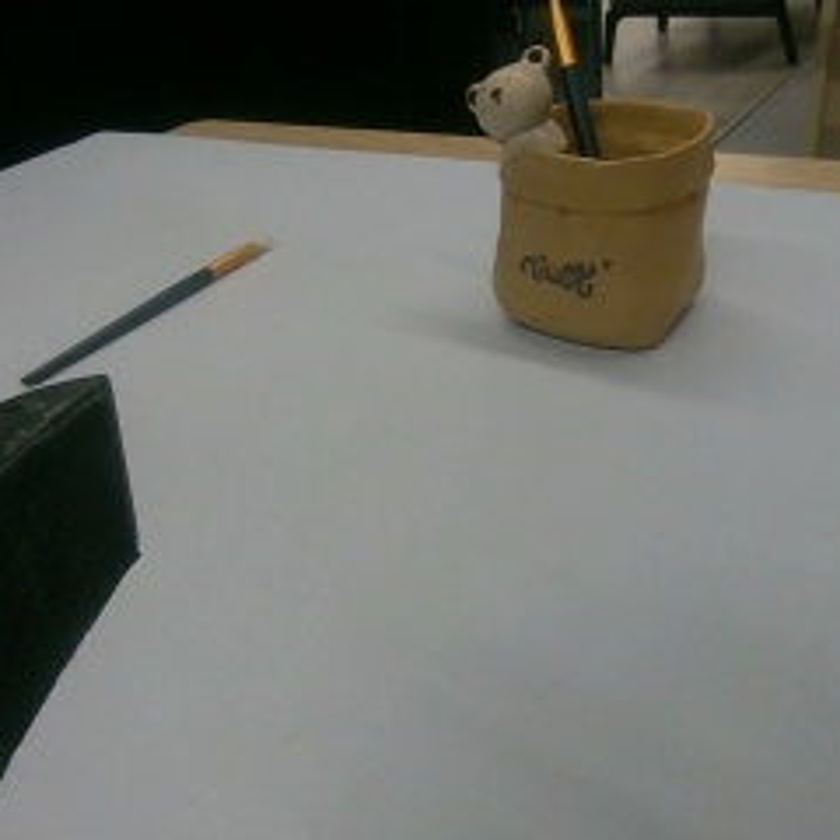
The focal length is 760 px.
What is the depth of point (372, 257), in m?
0.402
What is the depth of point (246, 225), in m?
0.466
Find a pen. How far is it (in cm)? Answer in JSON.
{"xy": [246, 253], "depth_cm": 41.7}
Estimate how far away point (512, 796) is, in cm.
16.5
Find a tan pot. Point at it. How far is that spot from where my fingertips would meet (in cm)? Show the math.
Where the fingertips would meet: pixel (514, 477), depth ≈ 11.2 cm
Tan pot: pixel (596, 281), depth ≈ 28.3 cm
Forward = object depth − fingertip depth = 28.3 − 11.2 = 17.1 cm
Right of the fingertips ≈ 4.5 cm
Down from the fingertips ≈ -6.0 cm
Straight-line distance = √(forward² + right² + down²) = √(17.1² + 4.5² + (-6.0)²) = 18.7 cm
